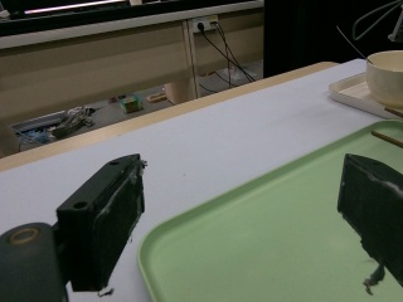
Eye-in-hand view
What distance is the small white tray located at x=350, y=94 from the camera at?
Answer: Around 470 millimetres
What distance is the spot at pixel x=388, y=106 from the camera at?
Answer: Around 404 millimetres
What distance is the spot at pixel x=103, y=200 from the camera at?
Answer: Around 74 millimetres
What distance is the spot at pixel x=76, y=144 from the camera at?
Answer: Around 486 millimetres
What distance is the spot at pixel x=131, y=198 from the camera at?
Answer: Around 90 millimetres
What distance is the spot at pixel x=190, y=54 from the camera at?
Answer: Around 1736 millimetres
